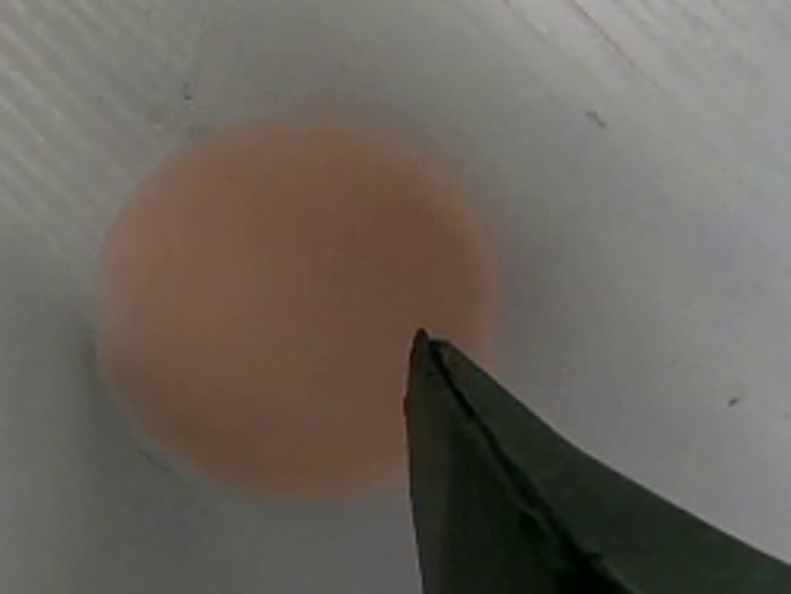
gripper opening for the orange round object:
59 mm
